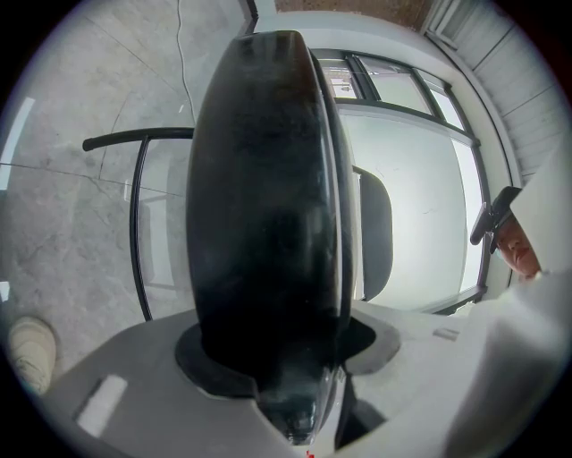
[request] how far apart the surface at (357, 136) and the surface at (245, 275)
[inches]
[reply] The surface at (245, 275) lies at a distance from the surface at (357, 136) of about 46.4 in.
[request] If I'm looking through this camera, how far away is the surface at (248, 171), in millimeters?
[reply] The surface at (248, 171) lies at roughly 56 mm from the camera.
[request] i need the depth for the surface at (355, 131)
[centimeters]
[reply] The surface at (355, 131) appears at a camera distance of 82.4 cm.
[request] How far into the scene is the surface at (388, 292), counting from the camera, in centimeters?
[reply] From where the picture was taken, the surface at (388, 292) is about 78.8 cm away.
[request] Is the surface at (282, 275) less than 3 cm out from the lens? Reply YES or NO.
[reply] NO.
